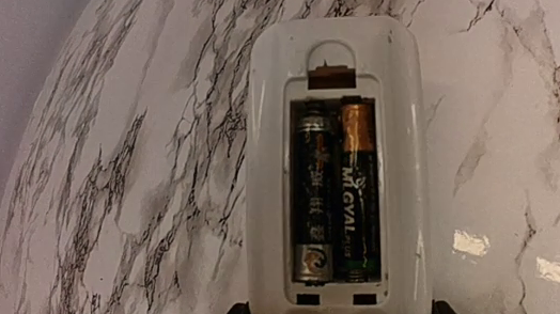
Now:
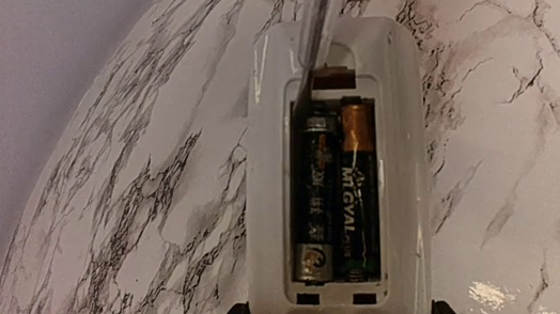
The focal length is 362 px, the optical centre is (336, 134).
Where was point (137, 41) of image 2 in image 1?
[82, 32]
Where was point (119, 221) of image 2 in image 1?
[78, 219]
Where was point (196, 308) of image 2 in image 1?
[159, 300]
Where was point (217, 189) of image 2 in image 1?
[166, 169]
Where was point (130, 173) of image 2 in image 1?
[84, 167]
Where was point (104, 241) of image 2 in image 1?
[68, 243]
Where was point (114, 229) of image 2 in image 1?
[75, 228]
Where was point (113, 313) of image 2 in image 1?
out of view
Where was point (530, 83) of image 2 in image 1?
[488, 8]
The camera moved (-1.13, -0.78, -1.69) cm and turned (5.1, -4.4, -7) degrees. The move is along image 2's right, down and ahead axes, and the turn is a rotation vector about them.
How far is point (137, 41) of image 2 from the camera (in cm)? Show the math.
Same point in image 1: (82, 32)
Lens distortion: too large to triangulate
Depth by eye ~ 40.7 cm
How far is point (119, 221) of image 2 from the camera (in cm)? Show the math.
Same point in image 1: (78, 219)
Lens distortion: too large to triangulate
Depth by eye ~ 23.7 cm
